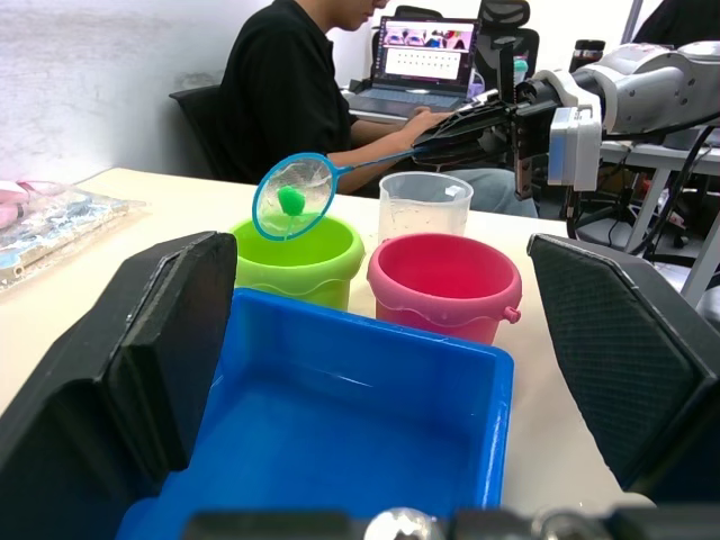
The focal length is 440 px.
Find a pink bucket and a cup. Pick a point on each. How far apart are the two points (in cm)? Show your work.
Pink bucket: at (441, 284), depth ~ 37.4 cm
Cup: at (419, 214), depth ~ 36.3 cm
Offset across the image ~ 6.1 cm
Depth offset = 37.4 - 36.3 = 1.1 cm
Straight-line distance = sqrt(offset across the image**2 + depth offset**2) = sqrt(6.1**2 + 1.1**2) = 6.2 cm
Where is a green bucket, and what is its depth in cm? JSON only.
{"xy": [311, 267], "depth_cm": 31.9}
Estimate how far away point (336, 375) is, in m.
0.30
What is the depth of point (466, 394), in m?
0.27
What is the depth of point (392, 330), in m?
0.28
